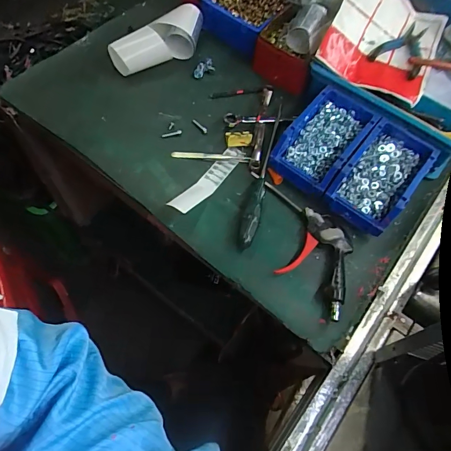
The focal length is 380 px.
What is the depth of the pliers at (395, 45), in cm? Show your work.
Edges: (367, 59), (427, 28)
Actual size across the line of sight ≈ 12.1 cm
Size in pixels = √((427 − 367)² + (59 − 28)²) = 68 px
Distance = focal length × actual size ÷ size in pixels = 380 × 12.1 ÷ 68 = 67.6 cm
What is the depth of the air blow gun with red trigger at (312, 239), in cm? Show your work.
Edges: (264, 183), (337, 321)
Actual size across the line of sight ≈ 22.8 cm
Size in pixels = √((337 − 264)² + (321 − 183)²) = 156 px
Distance = focal length × actual size ÷ size in pixels = 380 × 22.8 ÷ 156 = 55.5 cm
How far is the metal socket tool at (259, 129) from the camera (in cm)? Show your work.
Edges: (267, 86), (252, 172)
Actual size across the line of sight ≈ 14.9 cm
Size in pixels = √((267 − 252)² + (172 − 86)²) = 87 px
Distance = focal length × actual size ÷ size in pixels = 380 × 14.9 ÷ 87 = 65.1 cm
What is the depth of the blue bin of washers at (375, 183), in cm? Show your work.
Edges: (411, 132), (349, 222)
Actual size across the line of sight ≈ 16.8 cm
Size in pixels = √((411 − 349)² + (222 − 132)²) = 109 px
Distance = focal length × actual size ÷ size in pixels = 380 × 16.8 ÷ 109 = 58.6 cm
